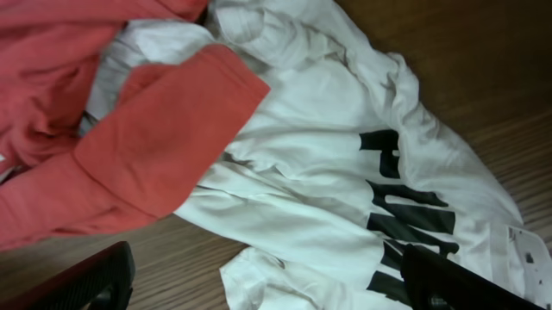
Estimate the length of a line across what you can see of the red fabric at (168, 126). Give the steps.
True size: about 22.1 cm
Edges: (42, 237), (242, 63)
Size in pixels = sqrt((242 - 42)^2 + (237 - 63)^2) = 265 px
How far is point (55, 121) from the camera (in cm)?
21.6
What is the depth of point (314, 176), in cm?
24.5
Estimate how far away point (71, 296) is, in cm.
6.5
